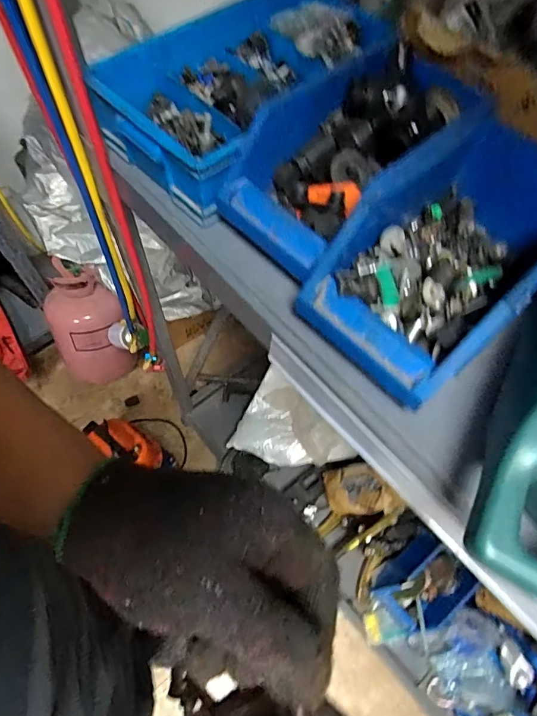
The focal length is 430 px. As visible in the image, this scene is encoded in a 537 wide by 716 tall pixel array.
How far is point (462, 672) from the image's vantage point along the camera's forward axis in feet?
3.291

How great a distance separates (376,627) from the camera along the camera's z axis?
106.1 centimetres

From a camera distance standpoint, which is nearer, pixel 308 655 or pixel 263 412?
pixel 308 655

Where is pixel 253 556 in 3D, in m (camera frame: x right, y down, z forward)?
(-0.007, 0.093, 0.195)

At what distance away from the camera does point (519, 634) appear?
99.1cm

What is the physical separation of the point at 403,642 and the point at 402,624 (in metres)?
0.051

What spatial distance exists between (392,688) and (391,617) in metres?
0.197

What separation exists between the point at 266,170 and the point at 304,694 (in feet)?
1.511

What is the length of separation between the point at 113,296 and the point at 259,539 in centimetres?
116.0

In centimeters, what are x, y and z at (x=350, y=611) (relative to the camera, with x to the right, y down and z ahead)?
(22.0, 68.0, 111.4)

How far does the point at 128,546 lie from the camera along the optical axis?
7.00 inches

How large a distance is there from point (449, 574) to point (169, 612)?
110.9 centimetres

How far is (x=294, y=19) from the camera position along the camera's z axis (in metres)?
0.558

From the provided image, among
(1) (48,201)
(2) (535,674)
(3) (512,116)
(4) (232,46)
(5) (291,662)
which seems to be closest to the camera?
(5) (291,662)

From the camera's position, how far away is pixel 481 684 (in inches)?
38.95

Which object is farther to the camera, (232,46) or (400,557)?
(400,557)

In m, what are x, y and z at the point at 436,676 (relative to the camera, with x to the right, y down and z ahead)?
(0.412, 0.782, 1.013)

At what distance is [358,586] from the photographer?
1114mm

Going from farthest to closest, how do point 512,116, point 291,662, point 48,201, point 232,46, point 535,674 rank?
point 48,201, point 535,674, point 232,46, point 512,116, point 291,662

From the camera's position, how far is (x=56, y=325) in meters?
1.293

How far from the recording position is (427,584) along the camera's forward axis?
1.054 metres

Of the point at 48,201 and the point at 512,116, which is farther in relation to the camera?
the point at 48,201

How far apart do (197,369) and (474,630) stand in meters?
0.979
